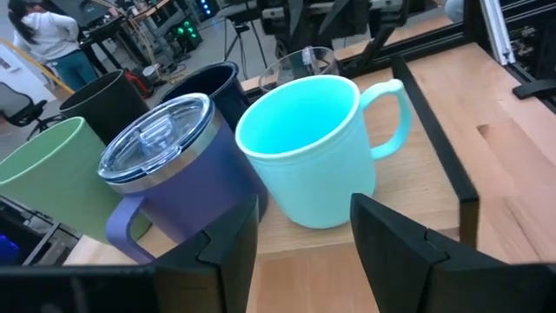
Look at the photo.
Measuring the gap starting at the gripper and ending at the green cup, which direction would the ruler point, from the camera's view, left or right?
Left.

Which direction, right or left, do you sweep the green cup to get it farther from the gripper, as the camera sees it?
Left.

